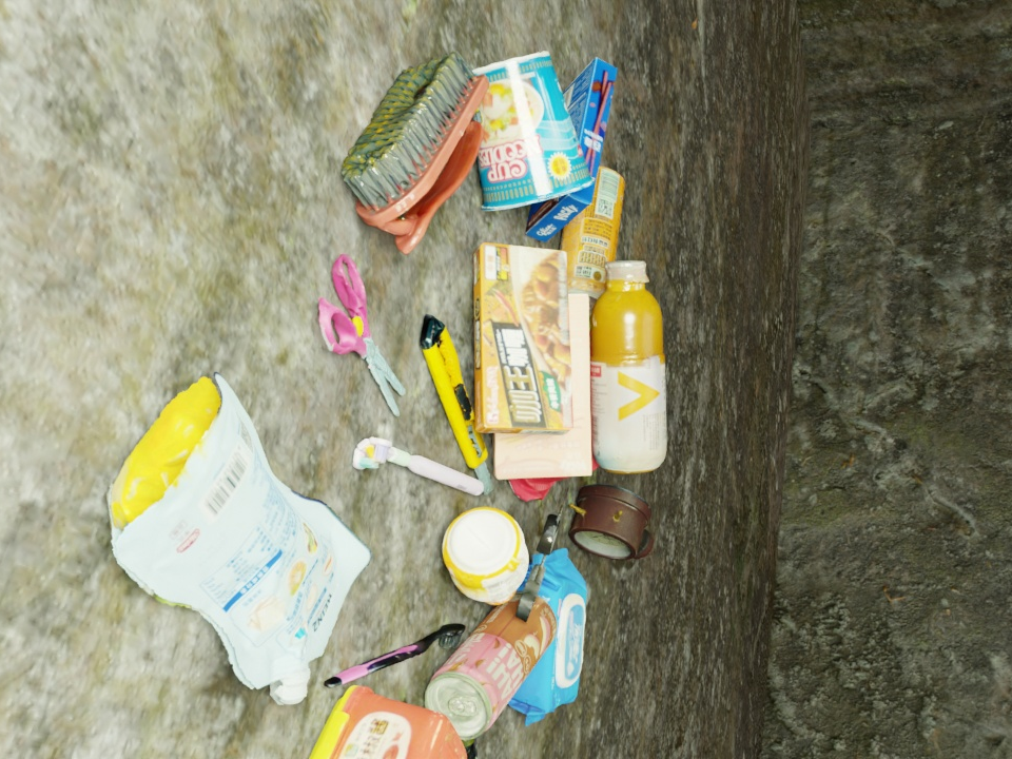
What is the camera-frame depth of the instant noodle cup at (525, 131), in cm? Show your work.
Opposite edges: (501, 61), (540, 201)
Physical size across the line of sight: about 11.8 cm
Apparent size = sqrt((540 - 501)^2 + (201 - 61)^2) = 145 px
Focal length: about 970 px
Distance = focal length * physical size / apparent size = 970 * 11.8 / 145 = 78.9 cm
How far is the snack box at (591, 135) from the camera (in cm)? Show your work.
Opposite edges: (601, 59), (549, 240)
Physical size across the line of sight: about 17.5 cm
Apparent size = sqrt((601 - 549)^2 + (240 - 59)^2) = 188 px
Distance = focal length * physical size / apparent size = 970 * 17.5 / 188 = 90.3 cm
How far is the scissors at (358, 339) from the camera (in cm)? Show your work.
Opposite edges: (334, 260), (395, 417)
Physical size across the line of sight: about 11.1 cm
Apparent size = sqrt((395 - 334)^2 + (417 - 260)^2) = 168 px
Distance = focal length * physical size / apparent size = 970 * 11.1 / 168 = 64.1 cm
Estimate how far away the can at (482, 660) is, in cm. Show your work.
Opposite edges: (544, 598), (440, 713)
Physical size across the line of sight: about 12.5 cm
Apparent size = sqrt((544 - 440)^2 + (713 - 598)^2) = 155 px
Distance = focal length * physical size / apparent size = 970 * 12.5 / 155 = 78.2 cm
